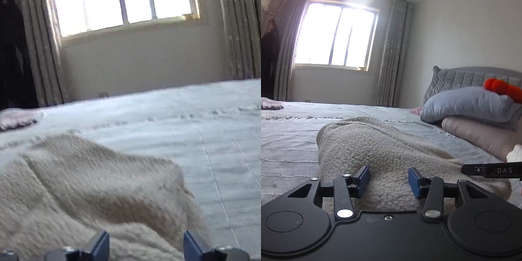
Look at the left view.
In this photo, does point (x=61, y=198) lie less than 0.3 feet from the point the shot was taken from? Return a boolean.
false
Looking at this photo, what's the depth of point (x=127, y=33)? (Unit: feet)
Roughly 8.0 feet from the viewpoint.
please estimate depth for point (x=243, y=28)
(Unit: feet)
About 7.2 feet from the camera.
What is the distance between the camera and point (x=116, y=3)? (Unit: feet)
Depth: 8.2 feet.
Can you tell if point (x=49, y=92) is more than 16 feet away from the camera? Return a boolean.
false
